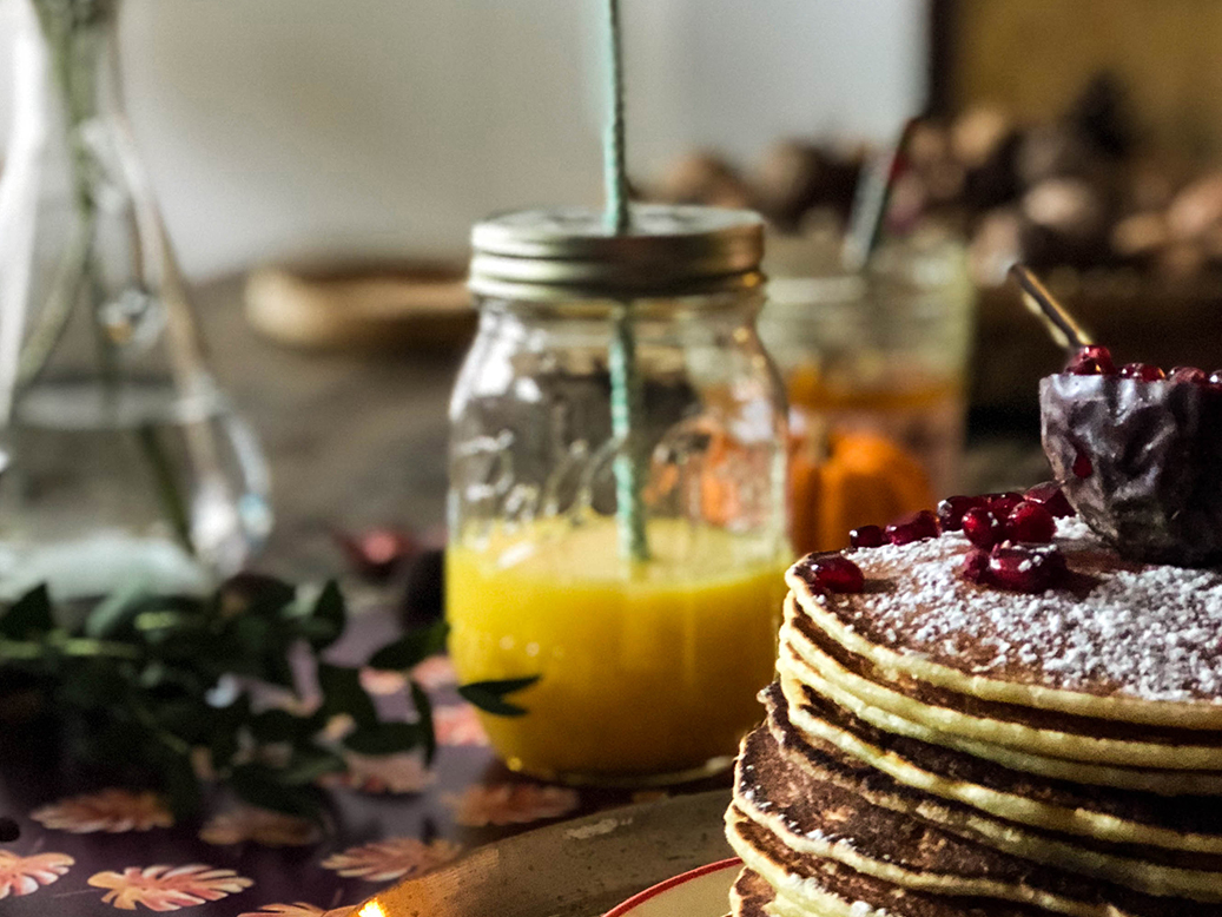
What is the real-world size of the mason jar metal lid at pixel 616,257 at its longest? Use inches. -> 2.7 inches
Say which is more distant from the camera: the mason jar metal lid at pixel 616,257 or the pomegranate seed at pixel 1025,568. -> The mason jar metal lid
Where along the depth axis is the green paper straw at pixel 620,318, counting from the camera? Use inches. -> 27.5 inches
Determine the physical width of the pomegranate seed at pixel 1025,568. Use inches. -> 0.3 inches
